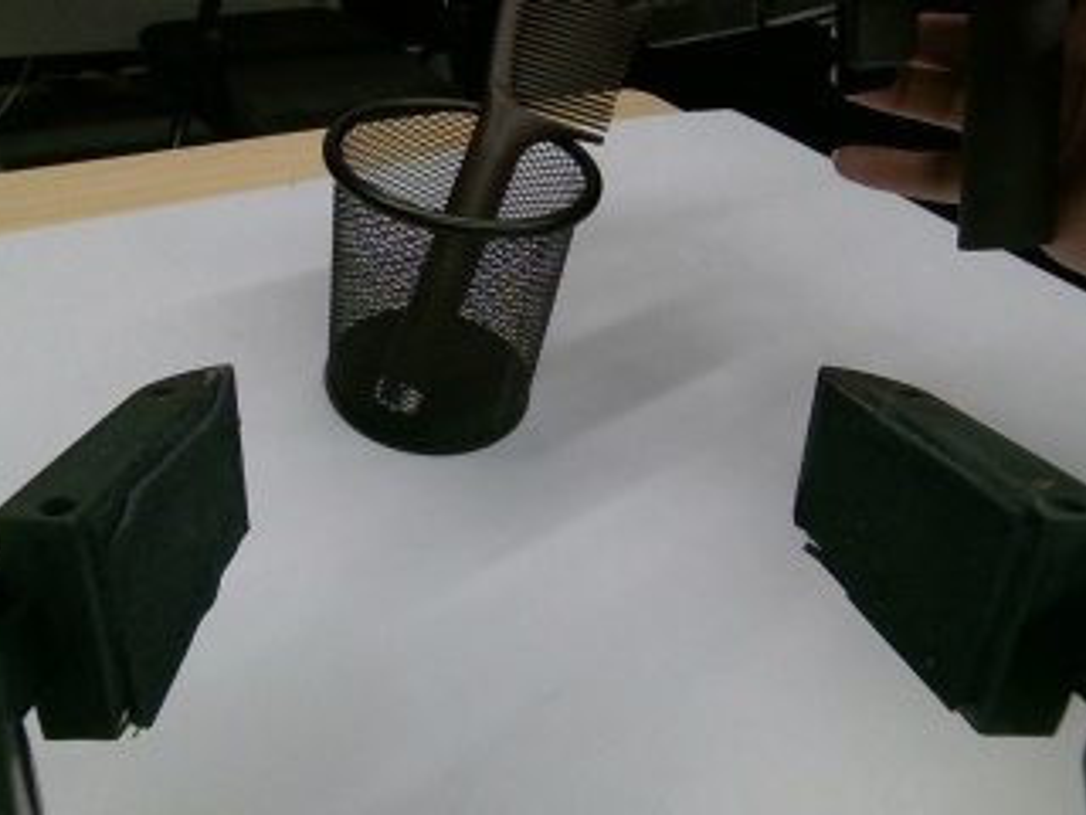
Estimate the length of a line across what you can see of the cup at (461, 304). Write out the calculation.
Actual size ≈ 12.5 cm
Endpoints: (461, 103), (461, 449)
Size in the image = 449 − 103 = 346 px
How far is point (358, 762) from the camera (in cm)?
18.8
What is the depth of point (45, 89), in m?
1.78
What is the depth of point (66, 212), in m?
0.38
